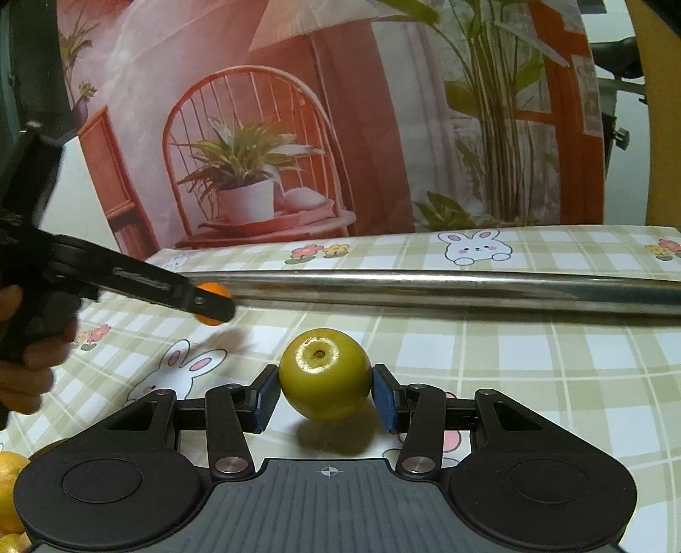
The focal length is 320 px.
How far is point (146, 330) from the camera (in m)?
0.324
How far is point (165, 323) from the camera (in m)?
0.325
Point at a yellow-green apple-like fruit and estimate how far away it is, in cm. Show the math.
Position in the image: (326, 379)
Opposite edges: (278, 374), (370, 374)
Size in pixels = 370 - 278 = 92 px
True size ≈ 3.9 cm
Distance from the camera = focal length · true size / size in pixels = 320 · 3.9 / 92 = 13.6 cm
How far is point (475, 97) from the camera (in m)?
0.406
